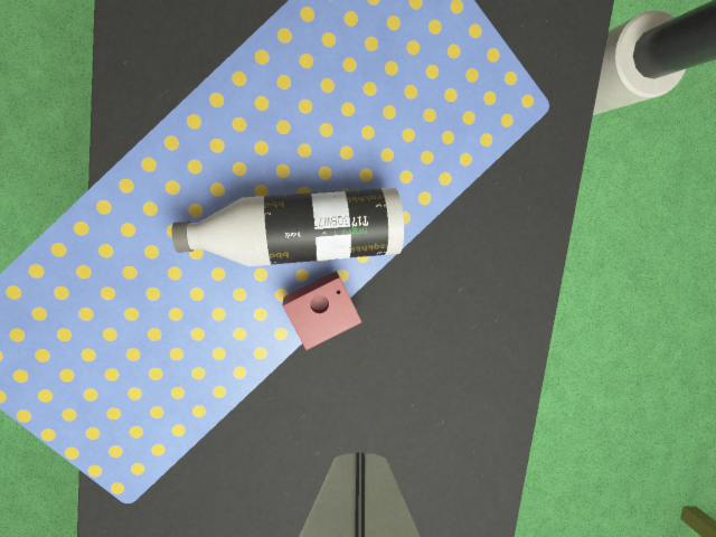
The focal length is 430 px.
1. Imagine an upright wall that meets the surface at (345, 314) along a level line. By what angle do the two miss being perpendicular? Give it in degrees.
0
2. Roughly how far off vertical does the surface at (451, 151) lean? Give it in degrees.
90
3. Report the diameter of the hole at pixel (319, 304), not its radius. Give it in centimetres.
1.9
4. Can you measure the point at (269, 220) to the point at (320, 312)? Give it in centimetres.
11.1
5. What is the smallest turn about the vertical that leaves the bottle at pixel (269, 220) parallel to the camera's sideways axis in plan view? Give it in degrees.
4
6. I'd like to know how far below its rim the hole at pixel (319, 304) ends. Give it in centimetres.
1.4
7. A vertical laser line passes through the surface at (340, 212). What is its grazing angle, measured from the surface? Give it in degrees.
65
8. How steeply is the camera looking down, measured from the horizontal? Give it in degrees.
78
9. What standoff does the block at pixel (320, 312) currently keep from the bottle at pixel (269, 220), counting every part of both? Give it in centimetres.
1.8
